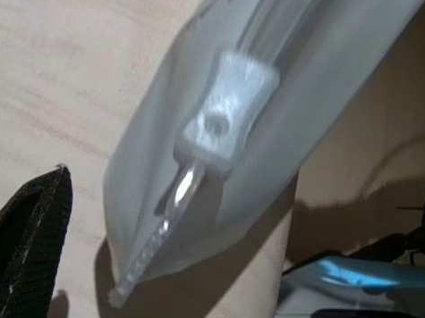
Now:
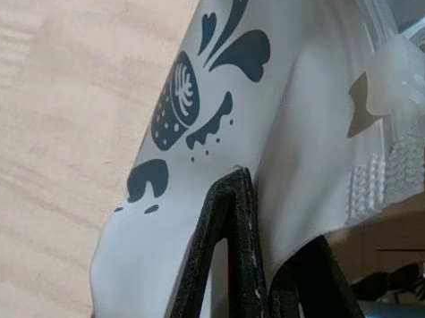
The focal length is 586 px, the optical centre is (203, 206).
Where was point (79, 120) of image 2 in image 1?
[90, 45]
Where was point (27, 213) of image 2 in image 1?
[34, 140]
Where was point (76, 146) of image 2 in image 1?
[87, 72]
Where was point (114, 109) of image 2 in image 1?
[127, 35]
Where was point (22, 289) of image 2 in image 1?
hidden
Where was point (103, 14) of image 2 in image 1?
out of view
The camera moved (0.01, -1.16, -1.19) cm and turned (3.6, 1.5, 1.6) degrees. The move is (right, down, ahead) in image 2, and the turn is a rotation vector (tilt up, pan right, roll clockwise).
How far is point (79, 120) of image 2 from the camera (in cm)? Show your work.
Same point in image 1: (90, 45)
Lens distortion: small
Corrected for the turn = (90, 45) rotated by (-3.6, -1.5, -1.6) degrees = (72, 87)
Shift in y = 87 - 120 = -33 px
Pixels from centre = 87 - 206 = -119 px
Depth = (focal length * move down - pixels from centre * move ahead) / shift = (586 * (-1.16) - (-119) * (-1.19)) / (-33) = (-679.76 - 141.61) / (-33) = -821.37 / (-33) = 24.9 cm
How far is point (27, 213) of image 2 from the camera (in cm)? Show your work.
Same point in image 1: (34, 140)
Lens distortion: small
Corrected for the turn = (34, 140) rotated by (-3.6, -1.5, -1.6) degrees = (17, 182)
Shift in y = 182 - 213 = -31 px
Pixels from centre = 182 - 206 = -24 px
Depth = (focal length * move down - pixels from centre * move ahead) / shift = (586 * (-1.16) - (-24) * (-1.19)) / (-31) = (-679.76 - 28.56) / (-31) = -708.32 / (-31) = 22.8 cm
